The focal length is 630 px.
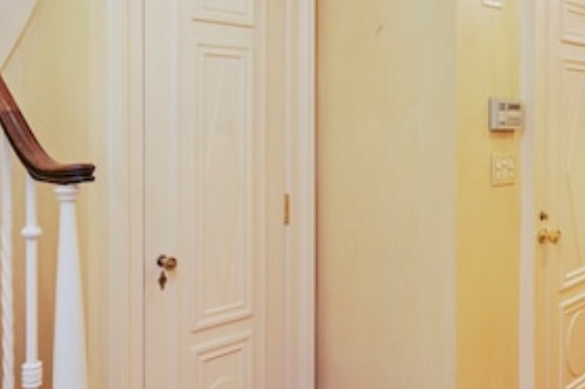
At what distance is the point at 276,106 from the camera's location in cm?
233

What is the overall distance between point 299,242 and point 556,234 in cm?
104

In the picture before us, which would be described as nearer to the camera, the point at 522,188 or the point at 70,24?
the point at 70,24

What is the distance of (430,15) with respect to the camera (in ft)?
6.86

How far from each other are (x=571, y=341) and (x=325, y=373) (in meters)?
1.09

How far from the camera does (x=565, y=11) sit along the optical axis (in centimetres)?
259

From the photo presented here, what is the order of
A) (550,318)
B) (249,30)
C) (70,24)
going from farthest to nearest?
1. (550,318)
2. (249,30)
3. (70,24)

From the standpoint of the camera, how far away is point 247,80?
2.22m

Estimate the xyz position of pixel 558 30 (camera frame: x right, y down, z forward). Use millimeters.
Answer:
(1082, -674, 2563)

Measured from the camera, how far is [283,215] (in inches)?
94.6

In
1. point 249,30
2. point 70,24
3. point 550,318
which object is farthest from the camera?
point 550,318

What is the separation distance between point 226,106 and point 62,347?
41.6 inches

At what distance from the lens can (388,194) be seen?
2.28 metres

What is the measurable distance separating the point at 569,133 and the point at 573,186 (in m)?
0.23

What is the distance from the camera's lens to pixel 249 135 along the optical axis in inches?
88.3

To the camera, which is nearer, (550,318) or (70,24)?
(70,24)

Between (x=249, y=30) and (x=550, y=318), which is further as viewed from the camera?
(x=550, y=318)

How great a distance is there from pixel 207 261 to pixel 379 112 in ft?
2.64

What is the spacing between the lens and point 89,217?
1.85m

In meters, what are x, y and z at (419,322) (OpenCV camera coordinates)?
(0.43, 0.43, 2.21)

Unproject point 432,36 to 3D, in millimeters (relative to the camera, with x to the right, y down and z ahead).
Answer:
(466, -531, 2093)

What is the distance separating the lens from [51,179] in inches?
51.6

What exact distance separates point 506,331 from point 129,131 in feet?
5.00
